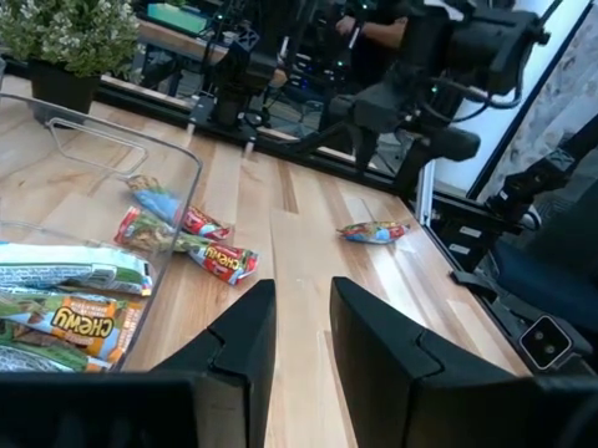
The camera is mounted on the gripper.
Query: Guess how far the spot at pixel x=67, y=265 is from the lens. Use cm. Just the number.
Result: 25.8
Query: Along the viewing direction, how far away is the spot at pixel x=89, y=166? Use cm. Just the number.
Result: 47.9
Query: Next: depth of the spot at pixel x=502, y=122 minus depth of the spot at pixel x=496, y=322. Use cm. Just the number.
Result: 272.5
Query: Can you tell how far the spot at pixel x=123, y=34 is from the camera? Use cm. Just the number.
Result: 51.0
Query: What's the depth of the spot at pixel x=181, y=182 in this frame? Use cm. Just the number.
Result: 53.0
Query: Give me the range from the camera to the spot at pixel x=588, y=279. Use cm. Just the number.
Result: 214.4
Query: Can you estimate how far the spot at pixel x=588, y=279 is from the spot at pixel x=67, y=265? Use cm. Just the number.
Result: 250.2
